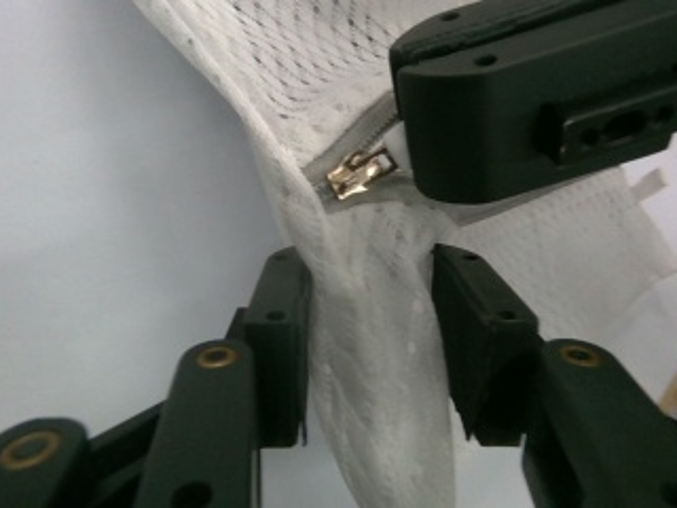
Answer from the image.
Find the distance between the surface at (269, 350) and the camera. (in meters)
approximately 0.07 m
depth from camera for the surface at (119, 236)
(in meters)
approximately 0.12 m
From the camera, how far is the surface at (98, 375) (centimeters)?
approximately 11 cm
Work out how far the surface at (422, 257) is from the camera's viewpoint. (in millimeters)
approximately 109 mm
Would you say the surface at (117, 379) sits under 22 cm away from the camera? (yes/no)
yes
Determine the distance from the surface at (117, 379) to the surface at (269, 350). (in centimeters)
approximately 6 cm
